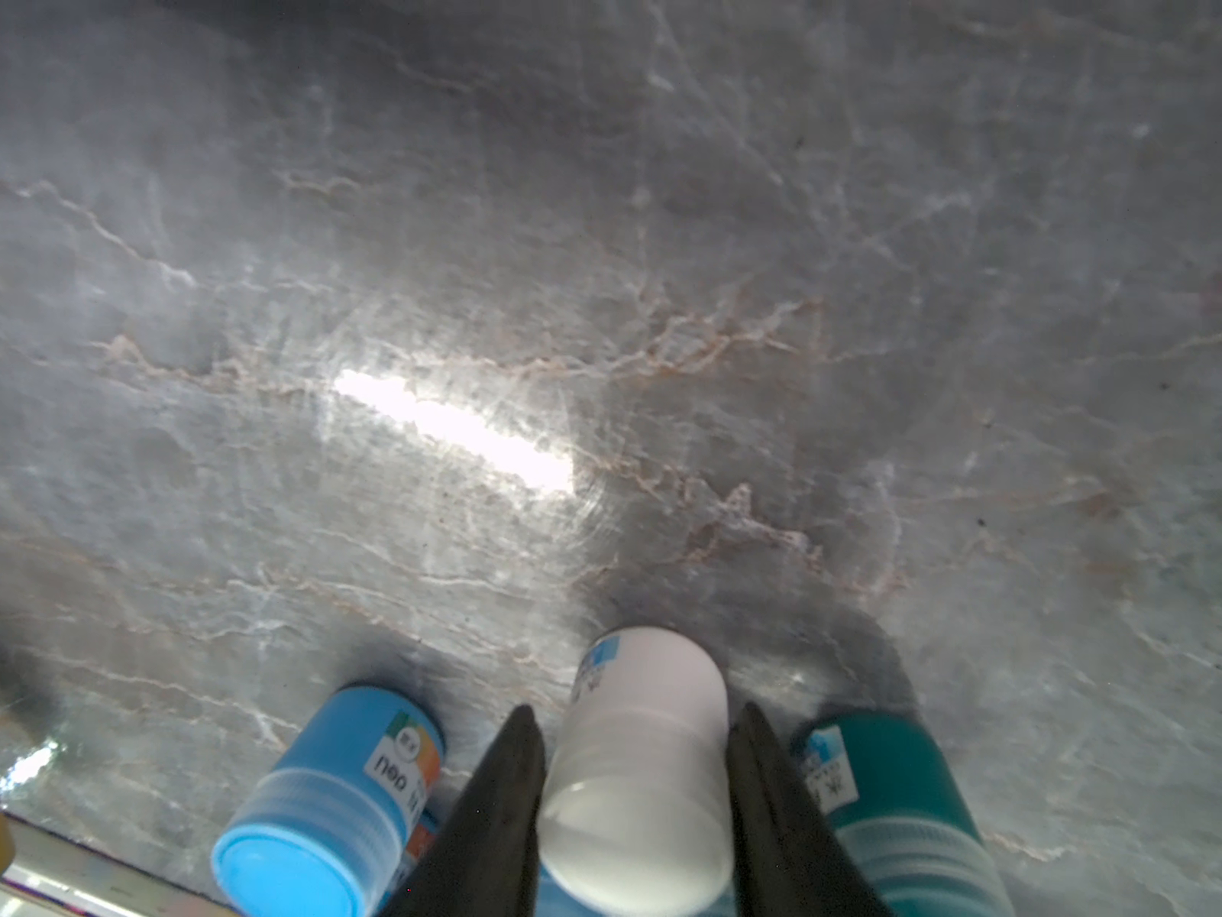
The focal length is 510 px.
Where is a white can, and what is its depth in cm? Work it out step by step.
Pixel: (637, 804)
Edges: (549, 771), (725, 771)
Size in pixels = 725 - 549 = 176 px
True size ≈ 2.8 cm
Depth = focal length · true size / size in pixels = 510 · 2.8 / 176 = 8.1 cm
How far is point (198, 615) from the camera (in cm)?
12.6
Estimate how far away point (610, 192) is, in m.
0.08
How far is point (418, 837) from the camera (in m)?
0.13
